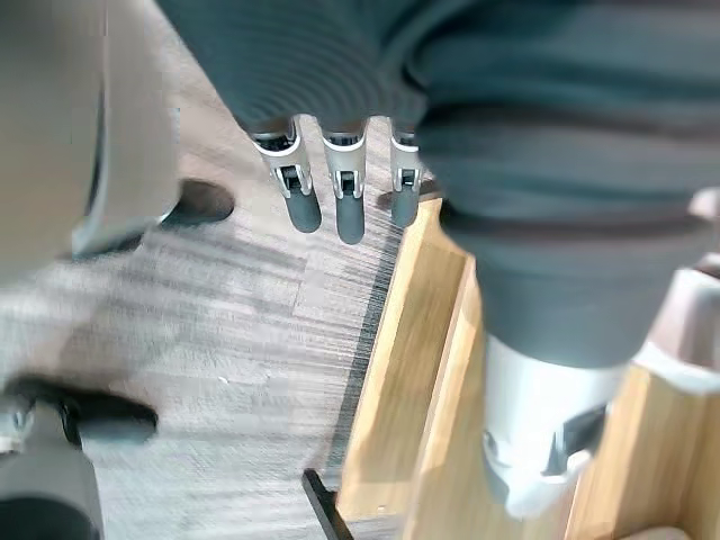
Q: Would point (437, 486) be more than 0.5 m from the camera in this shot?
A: No.
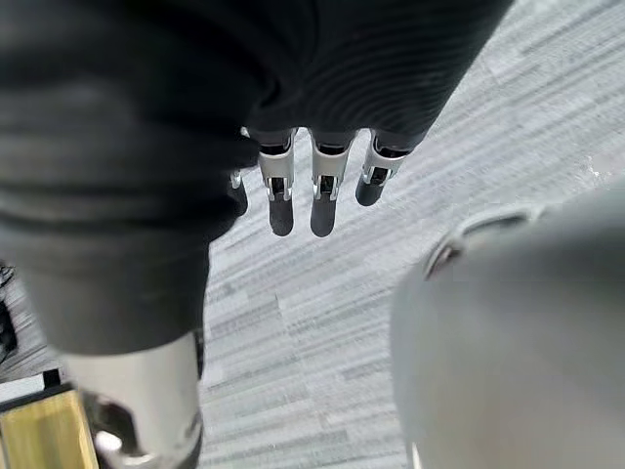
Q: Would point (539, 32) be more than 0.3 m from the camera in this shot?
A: Yes.
